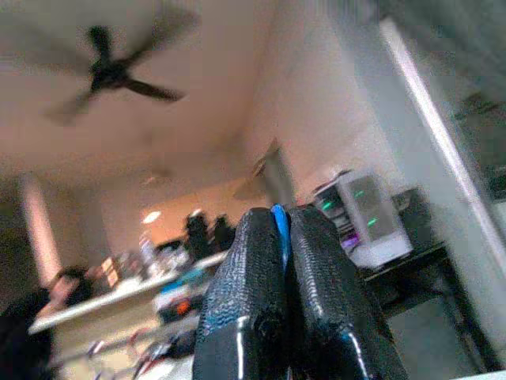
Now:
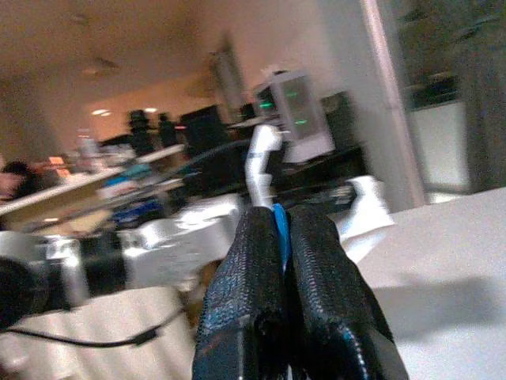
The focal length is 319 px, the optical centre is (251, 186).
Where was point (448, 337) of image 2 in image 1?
out of view
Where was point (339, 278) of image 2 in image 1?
on the gripper
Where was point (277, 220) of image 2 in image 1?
on the gripper
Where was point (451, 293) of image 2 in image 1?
out of view
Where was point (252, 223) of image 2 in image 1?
on the gripper
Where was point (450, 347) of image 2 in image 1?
out of view
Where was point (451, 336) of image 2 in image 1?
out of view
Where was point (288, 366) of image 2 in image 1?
on the gripper
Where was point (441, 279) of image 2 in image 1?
out of view
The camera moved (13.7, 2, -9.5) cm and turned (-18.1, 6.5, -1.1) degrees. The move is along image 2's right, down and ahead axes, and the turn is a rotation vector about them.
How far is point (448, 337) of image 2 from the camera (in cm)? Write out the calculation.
Match in image 1: out of view, so can't triangulate
Estimated depth ~ 30.4 cm
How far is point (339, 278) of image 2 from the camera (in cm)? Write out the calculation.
Match in image 1: it moves with the camera, so can't triangulate
Estimated depth ~ 6.2 cm
